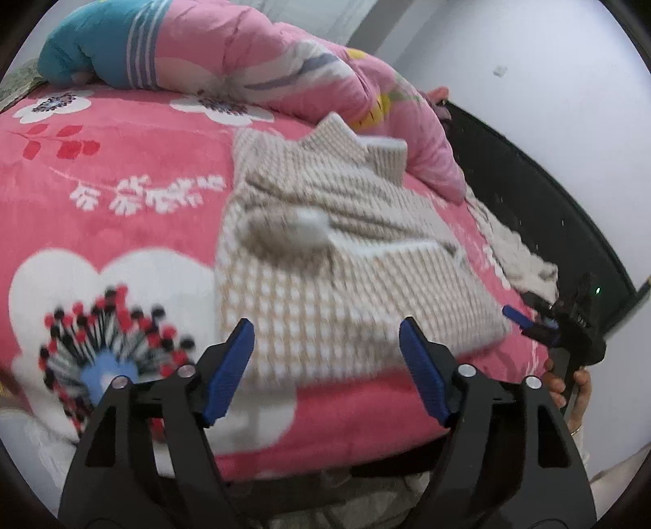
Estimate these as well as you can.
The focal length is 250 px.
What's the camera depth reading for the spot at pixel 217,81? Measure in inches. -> 17.7 inches
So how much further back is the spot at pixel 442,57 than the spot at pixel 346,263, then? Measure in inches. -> 49.7 inches
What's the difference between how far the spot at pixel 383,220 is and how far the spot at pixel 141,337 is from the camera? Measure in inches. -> 8.2 inches
